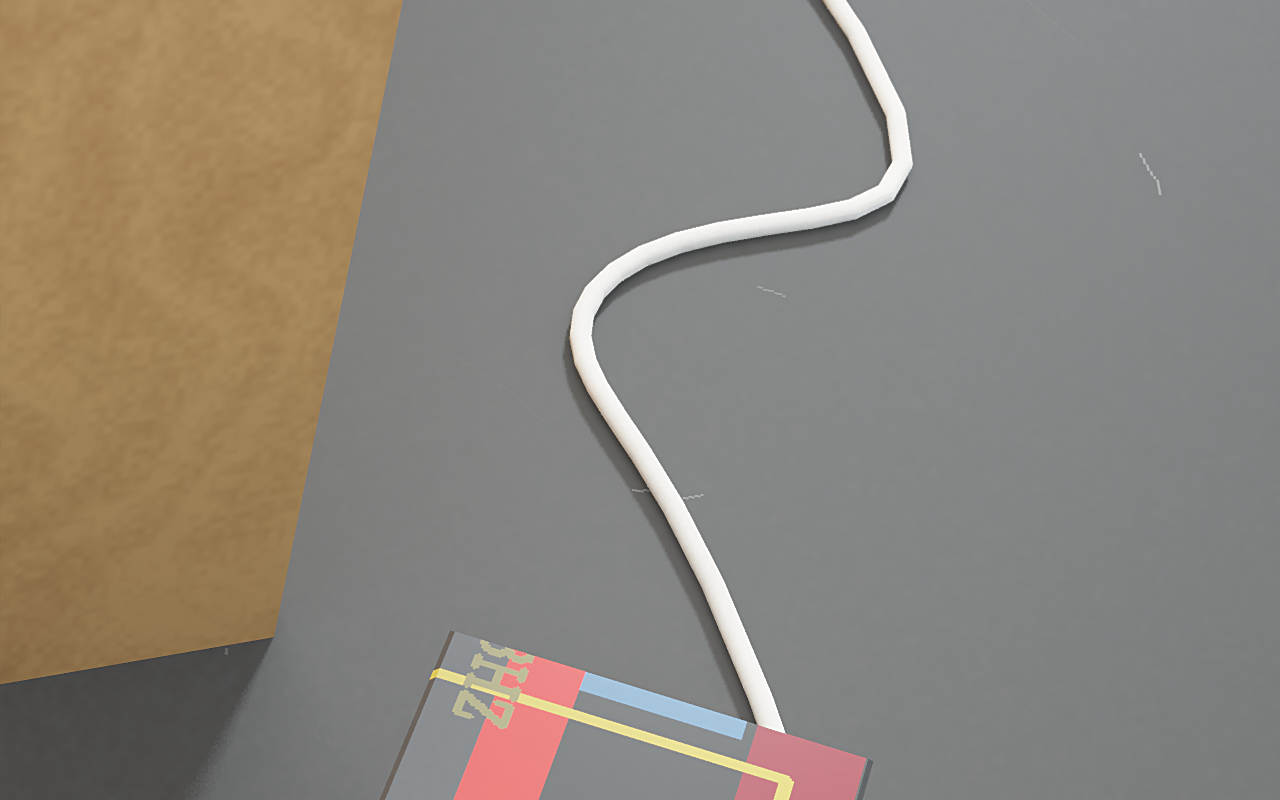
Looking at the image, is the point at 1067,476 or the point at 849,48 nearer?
the point at 1067,476

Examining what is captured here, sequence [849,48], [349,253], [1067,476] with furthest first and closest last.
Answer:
[849,48], [1067,476], [349,253]

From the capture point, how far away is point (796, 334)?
0.795 metres

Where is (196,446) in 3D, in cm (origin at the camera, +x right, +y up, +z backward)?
(-6.8, -0.7, -66.5)

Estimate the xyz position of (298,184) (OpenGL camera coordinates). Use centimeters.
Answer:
(-5.0, 3.2, -64.0)

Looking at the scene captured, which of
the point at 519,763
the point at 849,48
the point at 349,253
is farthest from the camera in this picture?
the point at 849,48

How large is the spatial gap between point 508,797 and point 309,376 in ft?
0.360

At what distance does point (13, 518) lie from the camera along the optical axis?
25.88 inches

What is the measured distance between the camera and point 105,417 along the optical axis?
653 mm

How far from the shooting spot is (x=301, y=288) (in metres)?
0.654

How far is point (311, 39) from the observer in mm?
623

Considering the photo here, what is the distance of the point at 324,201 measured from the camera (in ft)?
2.115

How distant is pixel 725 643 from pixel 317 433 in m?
0.081

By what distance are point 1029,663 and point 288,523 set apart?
5.26 inches

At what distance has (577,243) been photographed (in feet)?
2.637

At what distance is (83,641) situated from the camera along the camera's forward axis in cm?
68.1

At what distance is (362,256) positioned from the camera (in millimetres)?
787

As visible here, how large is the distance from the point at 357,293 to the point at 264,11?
0.166 metres

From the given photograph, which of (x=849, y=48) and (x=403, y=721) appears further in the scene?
(x=849, y=48)

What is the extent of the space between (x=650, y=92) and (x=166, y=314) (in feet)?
0.726

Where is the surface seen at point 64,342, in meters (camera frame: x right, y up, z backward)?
(-0.085, 0.008, -0.639)

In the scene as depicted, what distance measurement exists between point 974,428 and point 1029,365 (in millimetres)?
25
